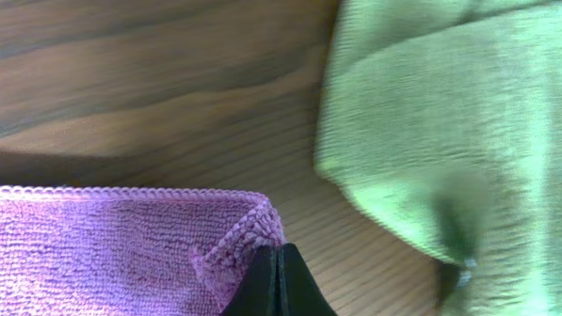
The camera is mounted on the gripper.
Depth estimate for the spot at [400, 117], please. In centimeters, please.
roughly 12.7 centimeters
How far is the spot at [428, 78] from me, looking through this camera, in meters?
roughly 0.126 meters
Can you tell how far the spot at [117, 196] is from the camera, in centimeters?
roughly 10.8 centimeters
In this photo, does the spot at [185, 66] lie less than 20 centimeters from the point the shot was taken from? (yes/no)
yes
